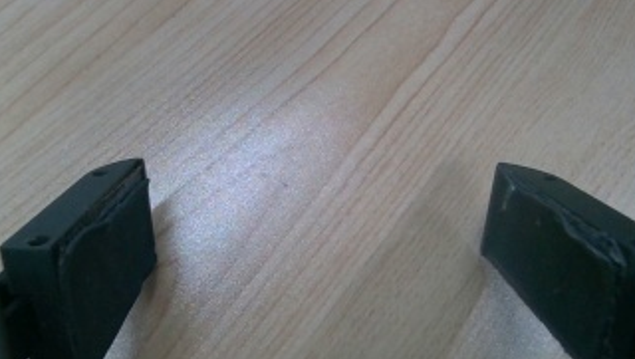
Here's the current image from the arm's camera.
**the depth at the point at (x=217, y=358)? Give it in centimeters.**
I'd say 9.3 cm.

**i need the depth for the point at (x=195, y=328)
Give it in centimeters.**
Somewhere near 9.5 cm.

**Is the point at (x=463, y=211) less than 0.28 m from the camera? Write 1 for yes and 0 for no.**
1

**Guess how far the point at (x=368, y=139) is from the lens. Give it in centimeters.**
Roughly 11.7 cm.

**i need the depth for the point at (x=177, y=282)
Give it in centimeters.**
9.8 cm or so.

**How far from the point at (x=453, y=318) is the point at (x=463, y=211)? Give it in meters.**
Close to 0.027 m.

